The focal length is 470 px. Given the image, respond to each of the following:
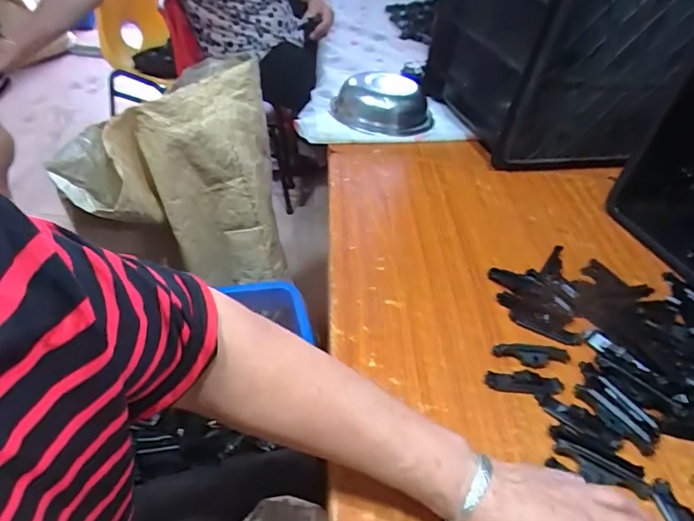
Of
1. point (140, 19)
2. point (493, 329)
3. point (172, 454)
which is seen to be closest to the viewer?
point (493, 329)

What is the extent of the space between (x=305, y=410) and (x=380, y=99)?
2.107 feet

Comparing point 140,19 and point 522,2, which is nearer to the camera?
point 522,2

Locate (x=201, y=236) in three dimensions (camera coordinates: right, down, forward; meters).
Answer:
(-0.257, -0.043, 0.839)

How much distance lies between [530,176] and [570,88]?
0.15 m

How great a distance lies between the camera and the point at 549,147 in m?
0.76

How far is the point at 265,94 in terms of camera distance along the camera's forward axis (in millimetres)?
1219

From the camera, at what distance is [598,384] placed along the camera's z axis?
48.1 centimetres

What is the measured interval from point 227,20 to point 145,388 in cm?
106.9

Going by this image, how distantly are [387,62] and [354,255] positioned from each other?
0.65 meters

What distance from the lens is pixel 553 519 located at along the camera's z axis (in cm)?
31.9

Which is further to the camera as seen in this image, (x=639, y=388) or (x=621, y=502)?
(x=639, y=388)

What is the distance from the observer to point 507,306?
56.4 centimetres

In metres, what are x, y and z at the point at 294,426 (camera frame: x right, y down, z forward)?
(-0.035, 0.111, 0.319)

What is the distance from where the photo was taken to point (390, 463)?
0.33m

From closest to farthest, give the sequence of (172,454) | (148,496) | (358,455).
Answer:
(358,455) → (148,496) → (172,454)

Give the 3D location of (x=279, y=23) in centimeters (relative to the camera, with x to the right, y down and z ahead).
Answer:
(-16.9, -59.5, 119.3)

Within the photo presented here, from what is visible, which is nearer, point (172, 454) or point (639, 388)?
point (639, 388)

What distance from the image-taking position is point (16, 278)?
190 mm

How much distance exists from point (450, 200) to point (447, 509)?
464mm

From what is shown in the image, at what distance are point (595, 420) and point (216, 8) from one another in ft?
3.66

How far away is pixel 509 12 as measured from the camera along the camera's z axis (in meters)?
0.83

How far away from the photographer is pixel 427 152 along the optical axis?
80.5cm
